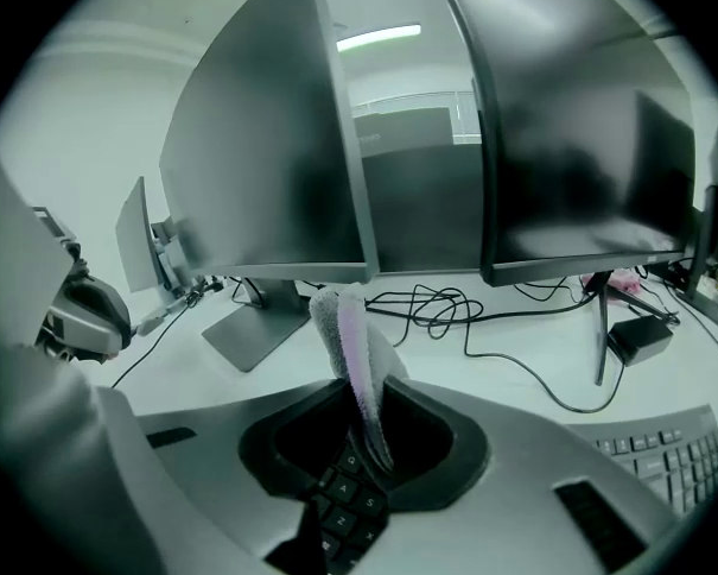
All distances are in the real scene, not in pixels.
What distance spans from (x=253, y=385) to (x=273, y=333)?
3.79 inches

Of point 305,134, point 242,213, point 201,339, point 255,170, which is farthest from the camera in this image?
point 201,339

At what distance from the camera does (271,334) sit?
27.1 centimetres

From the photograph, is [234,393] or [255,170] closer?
[255,170]

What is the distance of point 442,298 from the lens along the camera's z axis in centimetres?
27.1

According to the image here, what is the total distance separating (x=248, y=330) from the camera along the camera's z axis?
0.29 m

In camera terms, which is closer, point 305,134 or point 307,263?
point 305,134

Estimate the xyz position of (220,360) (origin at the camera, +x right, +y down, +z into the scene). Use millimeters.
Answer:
(-223, 115, 236)

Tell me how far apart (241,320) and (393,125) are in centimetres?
47.6

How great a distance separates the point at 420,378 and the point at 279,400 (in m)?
0.14

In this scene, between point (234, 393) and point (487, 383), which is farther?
point (234, 393)

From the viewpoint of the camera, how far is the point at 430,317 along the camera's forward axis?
0.808 feet

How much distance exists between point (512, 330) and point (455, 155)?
295 millimetres

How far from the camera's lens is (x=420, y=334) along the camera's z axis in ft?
0.73

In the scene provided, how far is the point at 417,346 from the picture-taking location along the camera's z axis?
20.5cm

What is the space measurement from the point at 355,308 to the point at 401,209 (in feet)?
1.01

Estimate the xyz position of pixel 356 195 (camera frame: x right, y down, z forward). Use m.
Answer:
(-0.002, -0.057, 0.104)

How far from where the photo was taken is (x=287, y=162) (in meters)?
0.11

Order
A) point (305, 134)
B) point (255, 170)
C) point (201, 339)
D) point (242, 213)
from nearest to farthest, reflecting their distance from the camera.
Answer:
point (305, 134), point (255, 170), point (242, 213), point (201, 339)

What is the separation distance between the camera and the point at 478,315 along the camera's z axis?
0.21m

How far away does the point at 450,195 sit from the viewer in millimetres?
284

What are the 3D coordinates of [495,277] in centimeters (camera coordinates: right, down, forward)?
(9.4, -0.7, 10.5)

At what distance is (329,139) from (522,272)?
0.16 m
